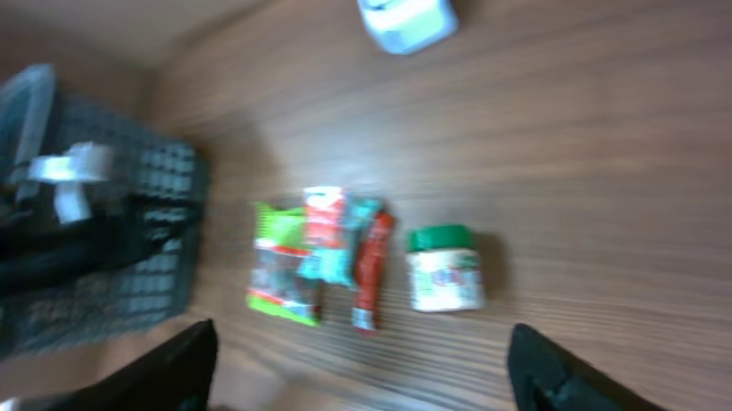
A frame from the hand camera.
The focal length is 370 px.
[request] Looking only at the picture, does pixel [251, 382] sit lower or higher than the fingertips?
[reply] Pixel [251, 382] is lower in the picture.
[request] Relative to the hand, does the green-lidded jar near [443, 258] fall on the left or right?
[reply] Easy: right.
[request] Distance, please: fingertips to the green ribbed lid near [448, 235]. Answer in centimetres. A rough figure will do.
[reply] Close to 28 centimetres.
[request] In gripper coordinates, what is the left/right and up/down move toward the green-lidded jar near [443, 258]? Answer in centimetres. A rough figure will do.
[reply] Go 8 centimetres to the right and 12 centimetres down.
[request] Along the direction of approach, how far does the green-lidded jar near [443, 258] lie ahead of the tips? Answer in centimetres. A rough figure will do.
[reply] Something like 23 centimetres.
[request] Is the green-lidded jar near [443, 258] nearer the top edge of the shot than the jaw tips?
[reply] Yes.
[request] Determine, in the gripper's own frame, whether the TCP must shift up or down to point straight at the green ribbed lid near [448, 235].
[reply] Go down.
